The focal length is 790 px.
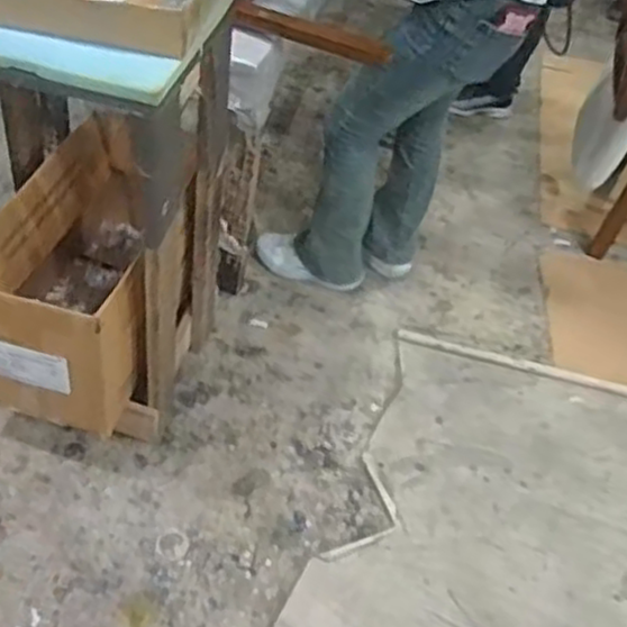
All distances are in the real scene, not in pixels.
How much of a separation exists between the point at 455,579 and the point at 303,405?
45.3 centimetres

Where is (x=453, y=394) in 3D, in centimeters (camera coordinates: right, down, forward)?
(29.9, 17.0, 178.8)

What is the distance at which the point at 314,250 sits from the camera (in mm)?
1842

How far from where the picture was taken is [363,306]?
1948 mm

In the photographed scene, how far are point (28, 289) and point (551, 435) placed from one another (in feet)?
3.743

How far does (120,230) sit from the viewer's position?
5.939ft

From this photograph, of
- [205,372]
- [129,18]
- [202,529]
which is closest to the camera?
[129,18]

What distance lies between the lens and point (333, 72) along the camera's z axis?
2.634 meters

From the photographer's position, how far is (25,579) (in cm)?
139.3

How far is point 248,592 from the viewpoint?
145.4 centimetres

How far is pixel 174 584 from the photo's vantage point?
4.728 feet

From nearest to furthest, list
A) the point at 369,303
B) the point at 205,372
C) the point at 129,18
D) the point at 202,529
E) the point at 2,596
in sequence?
the point at 129,18, the point at 2,596, the point at 202,529, the point at 205,372, the point at 369,303

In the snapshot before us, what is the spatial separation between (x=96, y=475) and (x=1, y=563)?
0.230 m

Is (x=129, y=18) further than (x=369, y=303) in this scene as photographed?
No

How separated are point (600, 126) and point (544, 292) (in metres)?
0.442

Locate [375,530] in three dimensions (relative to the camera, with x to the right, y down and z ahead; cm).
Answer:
(11.3, 40.2, 156.8)

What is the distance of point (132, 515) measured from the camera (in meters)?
1.514

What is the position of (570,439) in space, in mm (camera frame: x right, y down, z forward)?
(537, 259, 1774)

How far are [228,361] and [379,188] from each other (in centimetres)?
53.6

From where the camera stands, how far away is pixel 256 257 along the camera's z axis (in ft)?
6.551

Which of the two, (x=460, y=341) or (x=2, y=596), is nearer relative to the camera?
(x=2, y=596)

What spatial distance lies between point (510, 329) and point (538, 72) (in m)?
1.212
